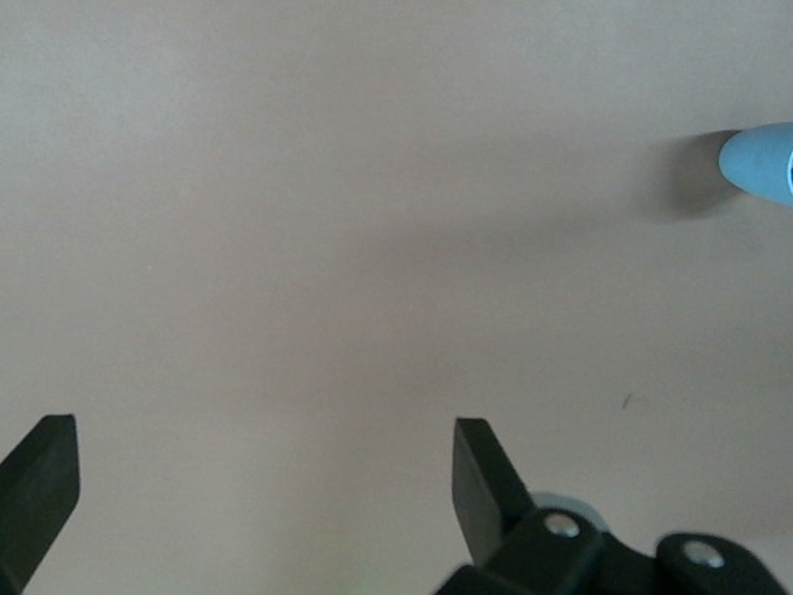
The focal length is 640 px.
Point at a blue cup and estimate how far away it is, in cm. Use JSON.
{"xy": [778, 162], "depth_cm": 51.2}
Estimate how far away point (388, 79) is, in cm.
59.1
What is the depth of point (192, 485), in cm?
65.6
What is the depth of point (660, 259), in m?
0.62
